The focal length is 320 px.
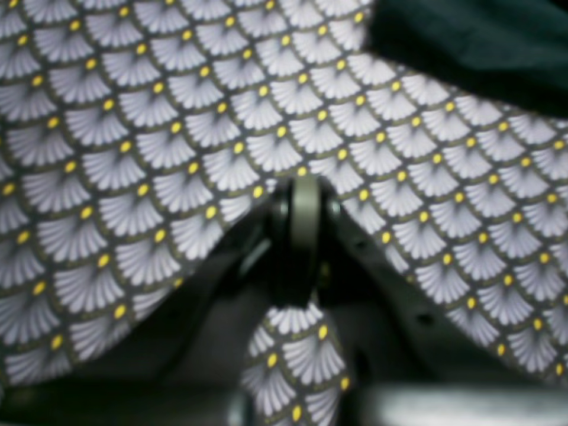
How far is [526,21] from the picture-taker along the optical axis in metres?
0.21

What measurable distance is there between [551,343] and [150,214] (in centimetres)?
23.9

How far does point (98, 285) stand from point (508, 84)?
275 mm

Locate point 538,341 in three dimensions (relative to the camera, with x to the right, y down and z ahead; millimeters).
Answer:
(148, 75, 179)

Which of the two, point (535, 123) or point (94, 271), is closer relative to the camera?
point (94, 271)

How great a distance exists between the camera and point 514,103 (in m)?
0.21

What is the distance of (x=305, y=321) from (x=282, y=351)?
1.9cm

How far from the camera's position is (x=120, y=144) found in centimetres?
17.9

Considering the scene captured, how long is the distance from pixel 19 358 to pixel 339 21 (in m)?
0.26

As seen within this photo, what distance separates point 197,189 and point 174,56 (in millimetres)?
84

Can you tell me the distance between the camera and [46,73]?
18.4 cm

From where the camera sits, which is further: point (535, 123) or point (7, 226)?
point (535, 123)

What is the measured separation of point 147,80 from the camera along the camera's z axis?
0.623 ft

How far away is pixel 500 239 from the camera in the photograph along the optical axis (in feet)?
0.62

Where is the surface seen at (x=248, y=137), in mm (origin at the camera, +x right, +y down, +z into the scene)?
(-21, -44, 188)

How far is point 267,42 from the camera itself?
20.3cm

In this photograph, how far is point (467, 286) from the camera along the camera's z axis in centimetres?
18.1

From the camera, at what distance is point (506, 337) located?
6.97 inches

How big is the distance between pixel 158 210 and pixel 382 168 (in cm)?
13.0

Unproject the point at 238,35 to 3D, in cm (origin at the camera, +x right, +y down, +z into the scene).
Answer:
(-2.8, -11.1, 20.2)

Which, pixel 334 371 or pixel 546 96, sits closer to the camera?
pixel 334 371
